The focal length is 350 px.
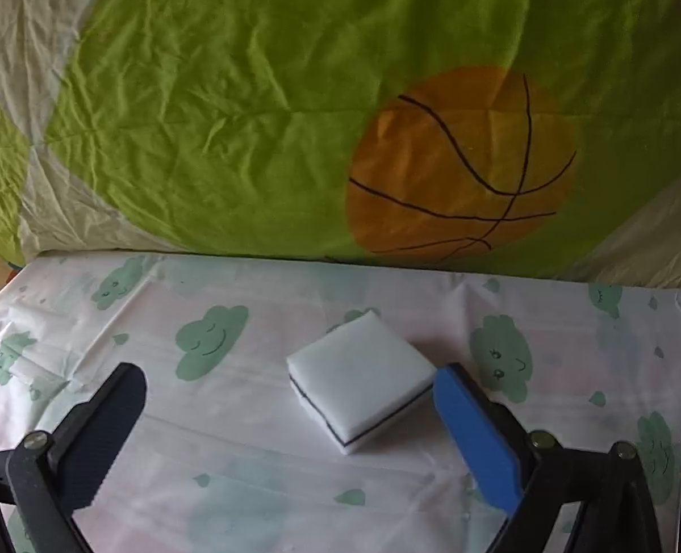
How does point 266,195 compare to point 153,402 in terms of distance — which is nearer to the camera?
point 153,402

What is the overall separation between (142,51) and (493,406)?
0.767ft

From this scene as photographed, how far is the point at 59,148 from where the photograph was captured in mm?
187

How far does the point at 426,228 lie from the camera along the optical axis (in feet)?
0.716

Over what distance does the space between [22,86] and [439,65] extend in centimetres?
29.1

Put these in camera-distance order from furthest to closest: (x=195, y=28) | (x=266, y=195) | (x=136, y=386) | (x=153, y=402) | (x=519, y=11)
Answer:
(x=266, y=195)
(x=153, y=402)
(x=195, y=28)
(x=519, y=11)
(x=136, y=386)

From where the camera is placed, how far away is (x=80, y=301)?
0.788 ft

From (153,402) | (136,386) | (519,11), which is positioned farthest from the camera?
(153,402)

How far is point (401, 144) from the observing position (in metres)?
0.176

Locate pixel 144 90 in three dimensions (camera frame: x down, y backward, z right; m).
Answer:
(-0.112, -0.161, -0.113)

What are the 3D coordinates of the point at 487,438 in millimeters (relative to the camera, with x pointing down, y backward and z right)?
(42, -79, 40)

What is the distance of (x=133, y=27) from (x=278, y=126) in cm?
10.9

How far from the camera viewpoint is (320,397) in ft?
0.512

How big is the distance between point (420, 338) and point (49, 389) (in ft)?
0.824

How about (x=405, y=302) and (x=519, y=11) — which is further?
(x=405, y=302)

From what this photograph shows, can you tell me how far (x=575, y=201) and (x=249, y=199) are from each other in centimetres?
21.9

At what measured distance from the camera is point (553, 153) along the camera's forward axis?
0.167m

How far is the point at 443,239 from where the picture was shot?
22.7cm

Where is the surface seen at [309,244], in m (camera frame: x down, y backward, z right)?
(-0.022, -0.241, -0.021)

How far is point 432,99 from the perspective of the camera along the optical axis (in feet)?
0.515

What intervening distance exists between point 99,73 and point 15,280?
0.916ft

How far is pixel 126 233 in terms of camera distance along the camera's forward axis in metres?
0.253

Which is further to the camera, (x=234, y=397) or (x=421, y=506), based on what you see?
(x=234, y=397)
